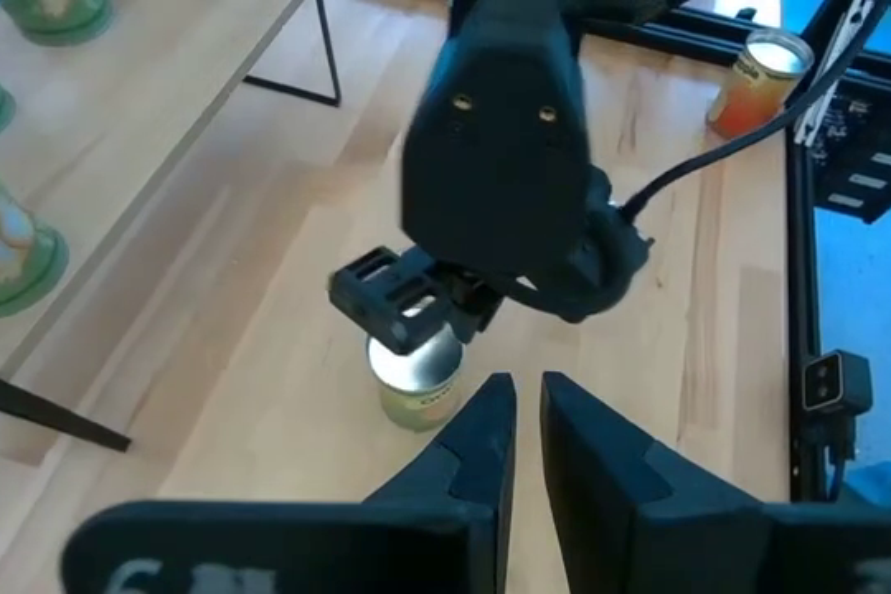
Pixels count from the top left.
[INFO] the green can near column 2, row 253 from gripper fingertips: 0.31 metres
